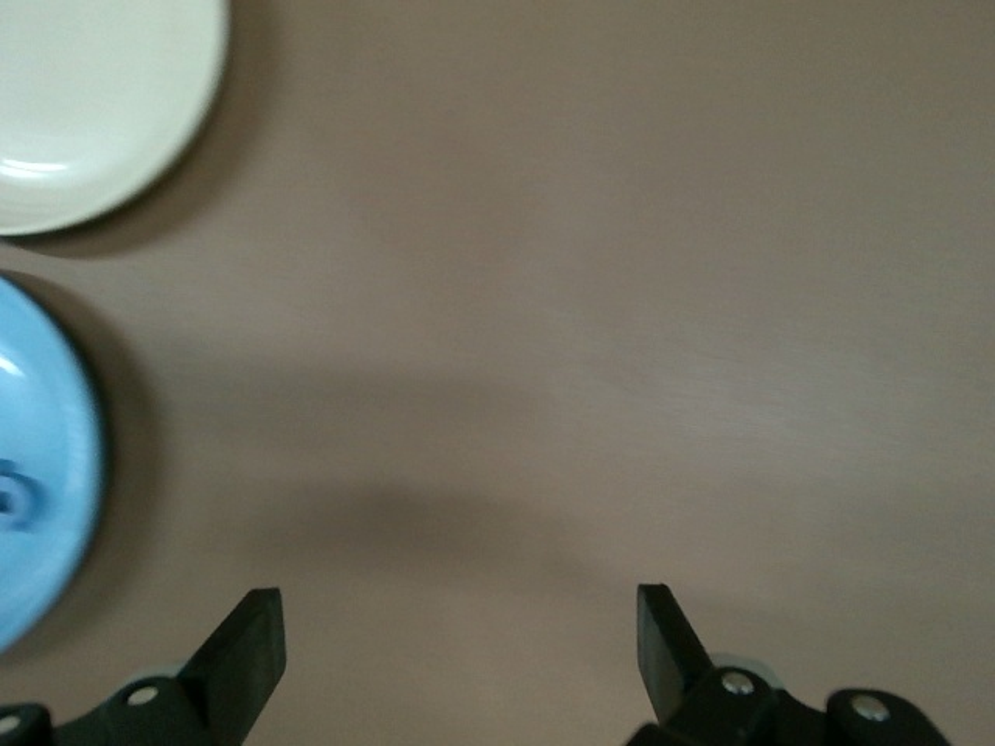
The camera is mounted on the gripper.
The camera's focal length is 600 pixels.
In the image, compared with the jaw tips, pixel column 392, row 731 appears lower.
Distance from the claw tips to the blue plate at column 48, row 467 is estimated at 9.4 in.
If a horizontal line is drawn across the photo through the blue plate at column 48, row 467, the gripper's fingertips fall below it.
